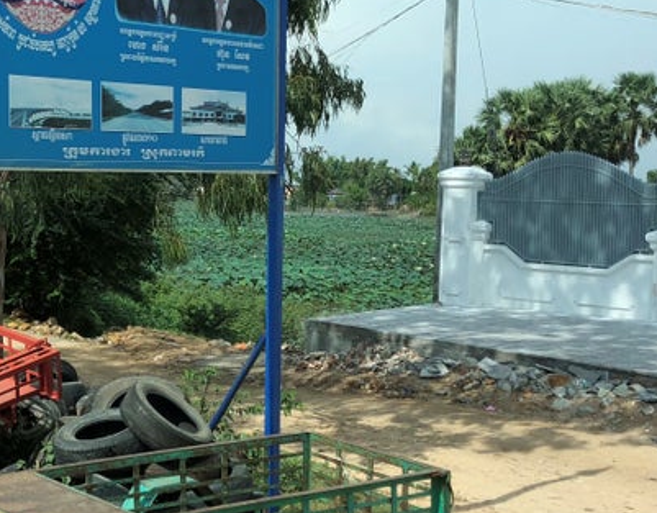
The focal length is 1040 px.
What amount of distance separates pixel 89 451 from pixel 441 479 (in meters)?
1.81

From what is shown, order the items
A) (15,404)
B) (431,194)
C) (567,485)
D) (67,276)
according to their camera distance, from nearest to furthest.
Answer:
(15,404) → (567,485) → (67,276) → (431,194)

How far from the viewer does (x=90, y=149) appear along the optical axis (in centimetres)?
520

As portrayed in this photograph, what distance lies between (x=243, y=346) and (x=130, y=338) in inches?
84.2

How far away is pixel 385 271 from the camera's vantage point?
41774 mm

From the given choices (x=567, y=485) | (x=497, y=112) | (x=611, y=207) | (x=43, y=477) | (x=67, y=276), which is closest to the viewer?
(x=43, y=477)

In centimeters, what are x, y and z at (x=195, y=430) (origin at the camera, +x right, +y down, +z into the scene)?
(-77, 101, 605)

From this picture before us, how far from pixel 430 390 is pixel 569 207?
5556 millimetres

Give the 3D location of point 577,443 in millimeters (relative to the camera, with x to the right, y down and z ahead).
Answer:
(2294, 1725, 9972)

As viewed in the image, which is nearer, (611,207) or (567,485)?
(567,485)

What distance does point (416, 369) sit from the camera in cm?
1299

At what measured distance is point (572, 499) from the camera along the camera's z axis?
795 cm

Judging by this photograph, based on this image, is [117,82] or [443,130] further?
[443,130]

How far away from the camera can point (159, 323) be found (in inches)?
989

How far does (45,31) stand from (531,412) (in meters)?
7.77

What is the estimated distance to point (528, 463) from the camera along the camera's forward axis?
29.8 ft

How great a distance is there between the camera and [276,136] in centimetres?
619

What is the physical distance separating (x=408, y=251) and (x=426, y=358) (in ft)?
117

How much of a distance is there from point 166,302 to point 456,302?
11418mm

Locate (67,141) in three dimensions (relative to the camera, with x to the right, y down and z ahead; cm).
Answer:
(-131, -57, 509)

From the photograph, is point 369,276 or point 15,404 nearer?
point 15,404

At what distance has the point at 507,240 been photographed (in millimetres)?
17285

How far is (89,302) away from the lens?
21.0m
